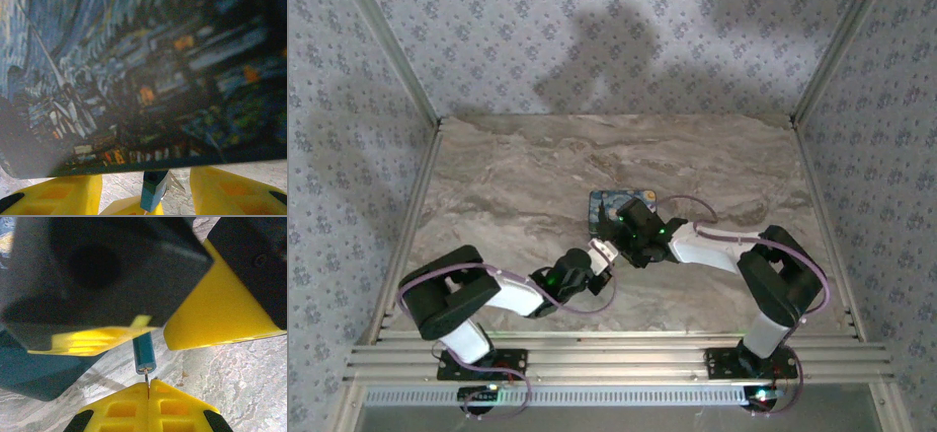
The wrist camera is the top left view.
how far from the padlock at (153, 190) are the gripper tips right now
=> It measures 10 mm.
